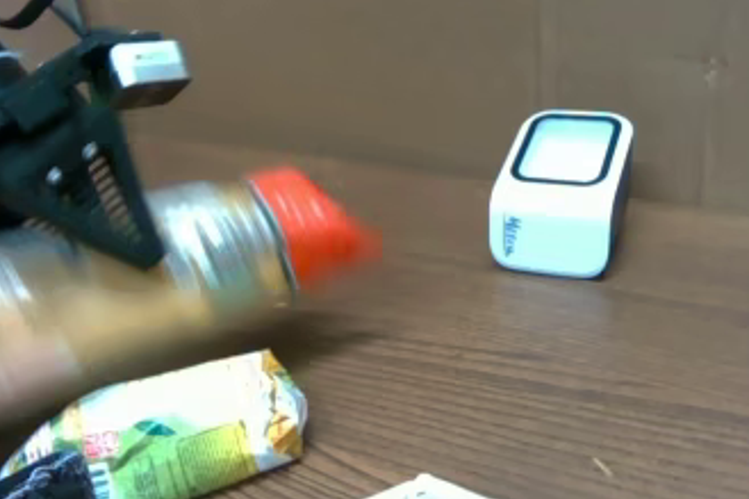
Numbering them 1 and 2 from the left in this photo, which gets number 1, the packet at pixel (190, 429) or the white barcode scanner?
The packet

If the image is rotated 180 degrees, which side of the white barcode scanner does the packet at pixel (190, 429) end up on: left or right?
Right

